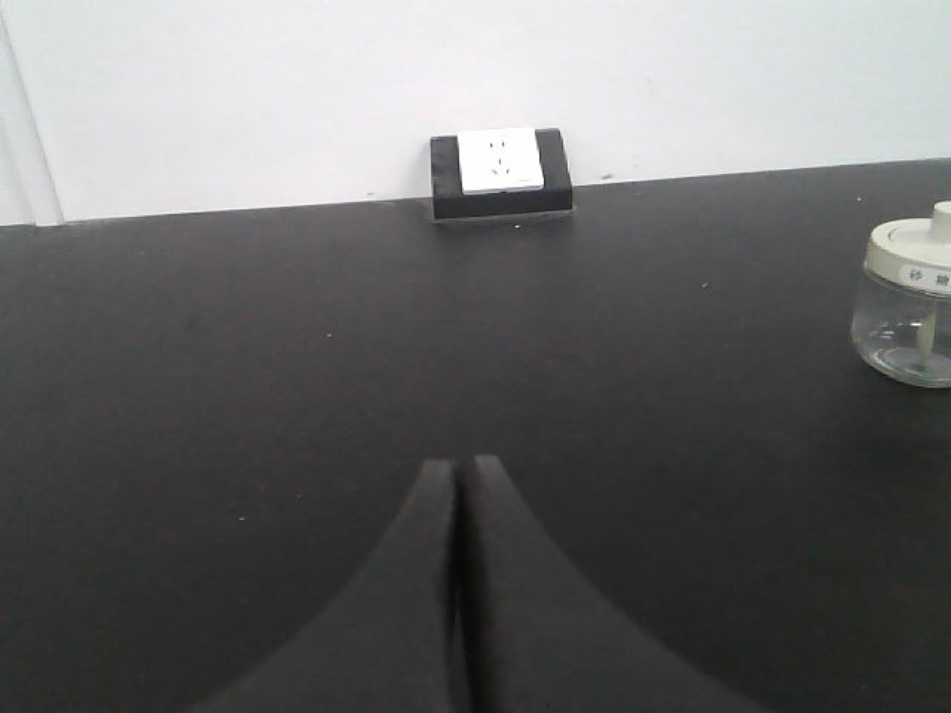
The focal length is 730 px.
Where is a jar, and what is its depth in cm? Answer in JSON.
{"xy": [902, 300], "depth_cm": 40.3}
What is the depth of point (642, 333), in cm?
50.9
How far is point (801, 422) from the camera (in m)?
0.404
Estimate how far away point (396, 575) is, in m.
0.081
